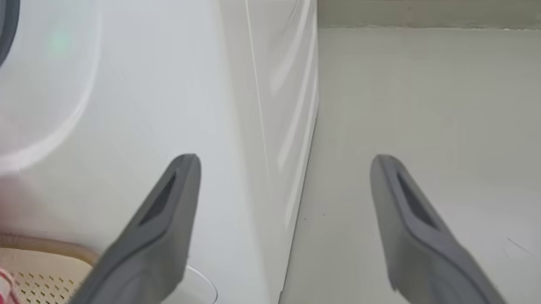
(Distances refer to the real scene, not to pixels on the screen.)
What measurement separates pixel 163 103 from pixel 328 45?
0.69 metres

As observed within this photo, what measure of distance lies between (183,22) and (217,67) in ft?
0.10

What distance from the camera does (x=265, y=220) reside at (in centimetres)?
36.3

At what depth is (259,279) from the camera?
0.39 metres

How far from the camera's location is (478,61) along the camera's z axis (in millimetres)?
801

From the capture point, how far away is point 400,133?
2.225ft

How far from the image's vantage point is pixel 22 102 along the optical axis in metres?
0.33

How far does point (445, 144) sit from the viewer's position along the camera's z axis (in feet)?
2.13

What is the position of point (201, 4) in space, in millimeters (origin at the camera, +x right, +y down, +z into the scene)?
(-37, -78, 220)

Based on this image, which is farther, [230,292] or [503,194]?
[503,194]

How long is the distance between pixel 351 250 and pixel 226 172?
283 mm

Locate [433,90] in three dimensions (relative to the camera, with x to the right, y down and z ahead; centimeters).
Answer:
(28.4, -10.9, 74.8)

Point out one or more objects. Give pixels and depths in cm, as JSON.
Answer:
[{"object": "washer", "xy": [202, 3], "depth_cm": 21.9}]

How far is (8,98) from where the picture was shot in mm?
327

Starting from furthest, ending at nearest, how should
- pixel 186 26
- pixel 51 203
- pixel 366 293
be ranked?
pixel 366 293 → pixel 51 203 → pixel 186 26

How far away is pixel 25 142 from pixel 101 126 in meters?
0.10

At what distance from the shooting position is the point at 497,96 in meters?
0.72

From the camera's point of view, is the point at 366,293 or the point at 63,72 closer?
the point at 63,72
